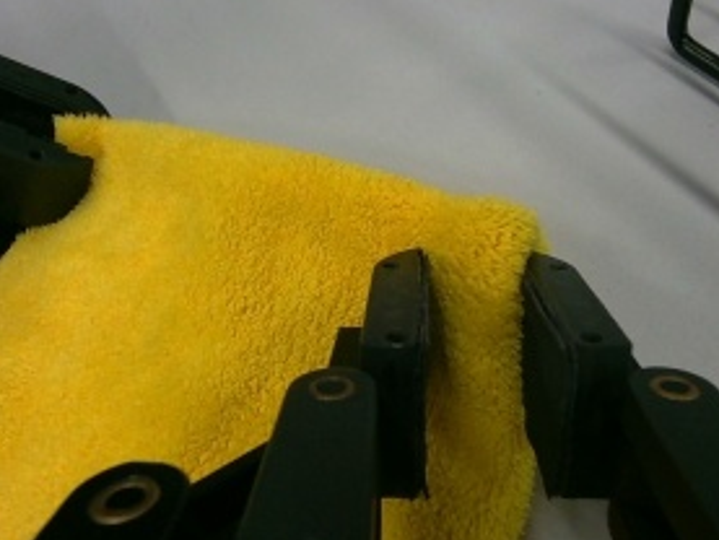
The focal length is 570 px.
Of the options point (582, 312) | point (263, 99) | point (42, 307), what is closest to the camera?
point (582, 312)

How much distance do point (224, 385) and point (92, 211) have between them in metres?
0.058

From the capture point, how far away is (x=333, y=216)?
0.111m

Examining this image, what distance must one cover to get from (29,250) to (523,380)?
4.51 inches

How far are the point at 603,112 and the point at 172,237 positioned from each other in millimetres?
101

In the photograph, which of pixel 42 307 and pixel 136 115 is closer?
pixel 42 307

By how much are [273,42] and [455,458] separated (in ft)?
0.426

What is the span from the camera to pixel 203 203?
127 mm

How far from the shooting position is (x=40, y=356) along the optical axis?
126 millimetres

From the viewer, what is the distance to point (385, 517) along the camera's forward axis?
0.290ft

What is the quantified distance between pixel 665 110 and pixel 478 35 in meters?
0.052

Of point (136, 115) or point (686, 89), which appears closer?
point (686, 89)

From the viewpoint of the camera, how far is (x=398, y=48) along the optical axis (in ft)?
0.497

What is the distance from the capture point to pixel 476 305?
0.301 ft

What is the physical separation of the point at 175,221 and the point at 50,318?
34mm

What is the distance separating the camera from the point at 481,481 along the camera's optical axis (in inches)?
3.36

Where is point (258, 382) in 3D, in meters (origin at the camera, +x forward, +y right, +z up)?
(0.105, -0.018, -0.021)

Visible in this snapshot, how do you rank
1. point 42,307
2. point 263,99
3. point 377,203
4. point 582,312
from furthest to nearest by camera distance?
1. point 263,99
2. point 42,307
3. point 377,203
4. point 582,312

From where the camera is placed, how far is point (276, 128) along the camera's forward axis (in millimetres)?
153

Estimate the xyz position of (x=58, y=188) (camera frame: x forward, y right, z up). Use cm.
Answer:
(12.8, -6.4, 1.8)

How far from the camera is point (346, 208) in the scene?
0.361ft

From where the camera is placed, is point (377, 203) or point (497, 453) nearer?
point (497, 453)

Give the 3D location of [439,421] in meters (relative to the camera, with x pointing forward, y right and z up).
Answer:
(0.092, 0.013, -0.025)
